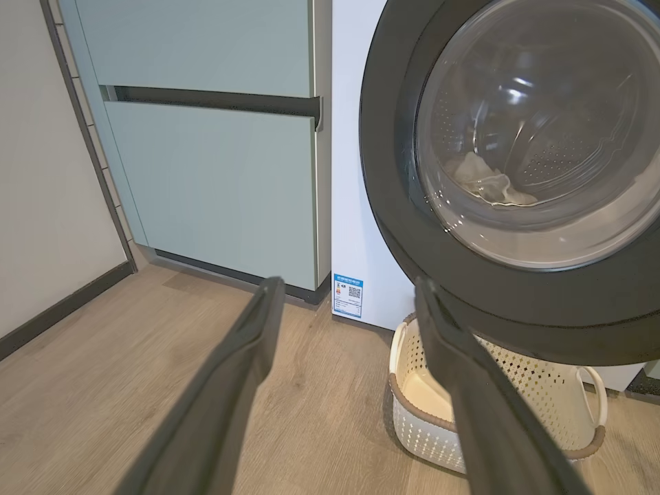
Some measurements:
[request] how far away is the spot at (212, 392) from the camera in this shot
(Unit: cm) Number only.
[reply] 6.6
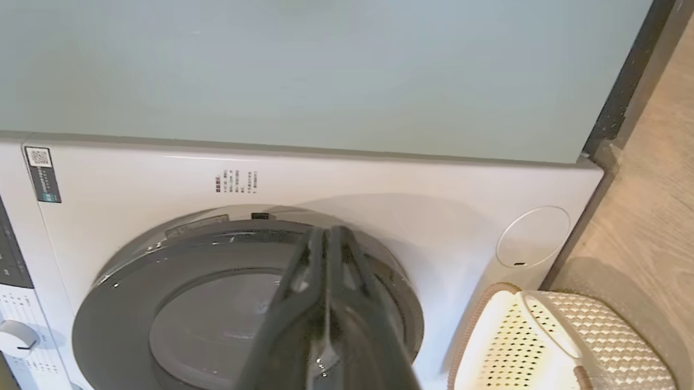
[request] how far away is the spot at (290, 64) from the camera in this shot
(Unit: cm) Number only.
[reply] 38.7
